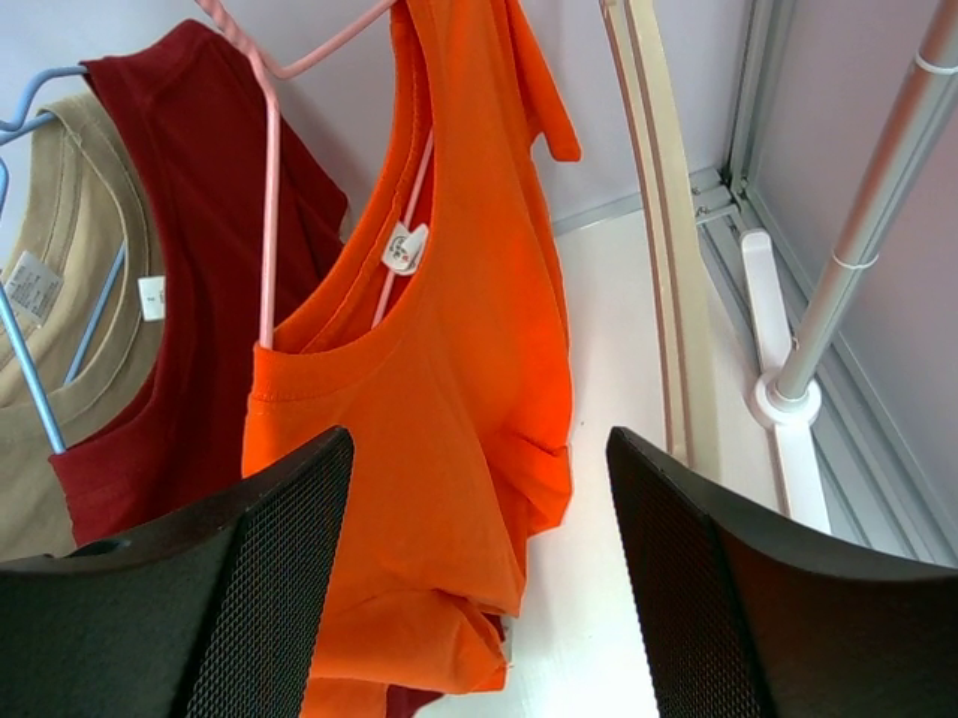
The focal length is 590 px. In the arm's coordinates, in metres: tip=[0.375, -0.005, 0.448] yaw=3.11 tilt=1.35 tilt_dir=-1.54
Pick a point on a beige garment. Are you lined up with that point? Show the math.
Beige garment: pixel (87, 208)
Going straight down, the gripper lands at: (613, 585)
Error right in the picture: about -0.260 m
Error up in the picture: about 0.181 m
Picture right, in the arm's axes = (cos(yaw), sin(yaw)) = (cos(3.11), sin(3.11)) = (-1.000, 0.032)
Picture up, in the arm's axes = (-sin(yaw), cos(yaw)) = (-0.032, -1.000)
Move = error right * picture right + error up * picture up = -0.260 * (-1.000, 0.032) + 0.181 * (-0.032, -1.000) = (0.254, -0.189) m
Goal = tip + move = (0.375, -0.005) + (0.254, -0.189) = (0.629, -0.194) m
Length of the move = sqrt(0.254^2 + (-0.189)^2) = 0.317 m
Lined up (within 0.02 m)? 0.317 >= 0.02, so no
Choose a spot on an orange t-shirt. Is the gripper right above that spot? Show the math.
Orange t-shirt: pixel (451, 395)
Going straight down, the gripper lands at: (613, 585)
Error right in the picture: about -0.076 m
Error up in the picture: about 0.096 m
Picture right, in the arm's axes = (cos(yaw), sin(yaw)) = (cos(3.11), sin(3.11)) = (-1.000, 0.032)
Picture up, in the arm's axes = (-sin(yaw), cos(yaw)) = (-0.032, -1.000)
Move = error right * picture right + error up * picture up = -0.076 * (-1.000, 0.032) + 0.096 * (-0.032, -1.000) = (0.073, -0.098) m
Goal = tip + move = (0.375, -0.005) + (0.073, -0.098) = (0.448, -0.103) m
Length of the move = sqrt(0.073^2 + (-0.098)^2) = 0.122 m
Lined up (within 0.02 m)? 0.122 >= 0.02, so no
